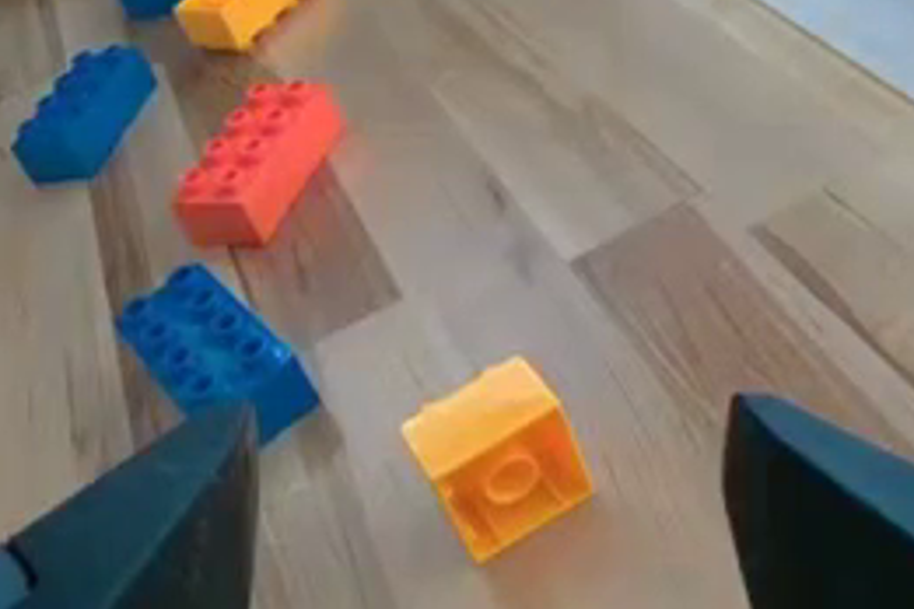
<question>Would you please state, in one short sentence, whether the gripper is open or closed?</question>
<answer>The gripper is open.</answer>
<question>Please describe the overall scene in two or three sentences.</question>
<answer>Several plastic toy building bricks in blue, red and yellow are scattered across a wood-patterned floor. A yellow brick lies on its side with its hollow underside visible, between two dark gripper fingers that enter from the lower corners of the image. A pale bluish area is visible in the upper right corner.</answer>
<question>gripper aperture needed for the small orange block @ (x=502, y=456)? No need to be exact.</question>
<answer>approx. 3 centimetres</answer>
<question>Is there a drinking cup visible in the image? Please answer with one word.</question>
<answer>No</answer>
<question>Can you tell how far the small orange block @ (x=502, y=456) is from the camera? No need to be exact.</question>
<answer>approx. 24 centimetres</answer>
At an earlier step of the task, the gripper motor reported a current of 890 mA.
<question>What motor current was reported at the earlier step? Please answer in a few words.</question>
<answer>890 mA</answer>
